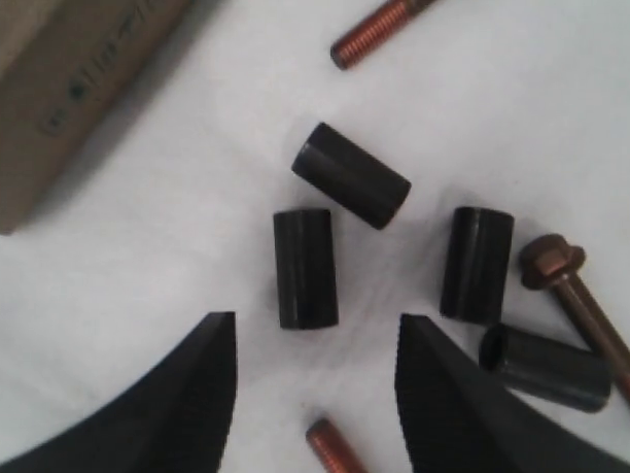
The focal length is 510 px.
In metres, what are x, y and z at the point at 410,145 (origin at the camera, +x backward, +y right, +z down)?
(-0.160, 0.030, -0.029)

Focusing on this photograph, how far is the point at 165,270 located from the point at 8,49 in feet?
0.239

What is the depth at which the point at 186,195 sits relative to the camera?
0.503 ft

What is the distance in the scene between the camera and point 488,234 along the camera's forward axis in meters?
0.147

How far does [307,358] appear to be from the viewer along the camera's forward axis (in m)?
0.156

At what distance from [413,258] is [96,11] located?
0.357 feet

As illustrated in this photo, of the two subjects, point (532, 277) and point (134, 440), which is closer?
point (134, 440)

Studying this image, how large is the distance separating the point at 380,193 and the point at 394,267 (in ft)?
0.090

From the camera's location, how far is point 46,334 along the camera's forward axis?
149 millimetres

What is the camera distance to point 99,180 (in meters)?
0.151

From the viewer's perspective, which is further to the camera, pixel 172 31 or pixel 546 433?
pixel 172 31

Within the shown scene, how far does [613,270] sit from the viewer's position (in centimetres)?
16.5

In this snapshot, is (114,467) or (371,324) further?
(371,324)

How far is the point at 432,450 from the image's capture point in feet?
0.305

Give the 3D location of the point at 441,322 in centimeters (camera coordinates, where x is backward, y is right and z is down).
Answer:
(-16.1, 3.9, 2.7)

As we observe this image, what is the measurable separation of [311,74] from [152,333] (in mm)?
92

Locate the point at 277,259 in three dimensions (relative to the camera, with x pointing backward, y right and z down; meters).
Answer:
(-0.146, -0.011, 0.006)

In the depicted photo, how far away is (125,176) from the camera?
15.2 cm

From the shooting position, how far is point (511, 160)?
16.3cm

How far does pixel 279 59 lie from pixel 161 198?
5.6cm

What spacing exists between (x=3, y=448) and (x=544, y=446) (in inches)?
5.73
